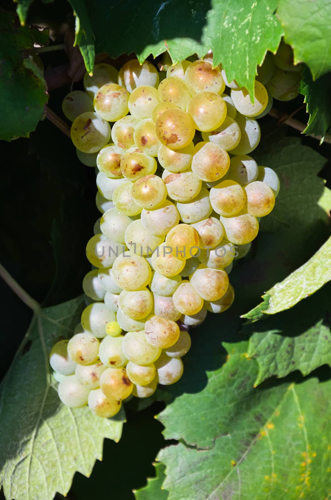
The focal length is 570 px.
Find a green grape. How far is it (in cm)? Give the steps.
Pixel: (225, 135)
Endpoints: (204, 140), (240, 130)
Size in pixels = √((240 - 204)² + (140 - 130)²) = 37 px
True size ≈ 1.6 cm
Distance = focal length × true size / size in pixels = 570 × 1.6 / 37 = 24.6 cm
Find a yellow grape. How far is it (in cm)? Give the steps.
Pixel: (204, 78)
Endpoints: (186, 70), (225, 86)
Size in pixels = √((225 - 186)² + (86 - 70)²) = 42 px
True size ≈ 1.8 cm
Distance = focal length × true size / size in pixels = 570 × 1.8 / 42 = 24.4 cm
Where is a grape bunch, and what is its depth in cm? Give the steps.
Pixel: (162, 216)
Endpoints: (105, 416), (210, 53)
Size in pixels = √((210 - 105)² + (416 - 53)²) = 378 px
True size ≈ 16.9 cm
Distance = focal length × true size / size in pixels = 570 × 16.9 / 378 = 25.5 cm
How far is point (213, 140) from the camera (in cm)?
24.0
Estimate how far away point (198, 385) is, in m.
0.335
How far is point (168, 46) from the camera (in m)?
0.241
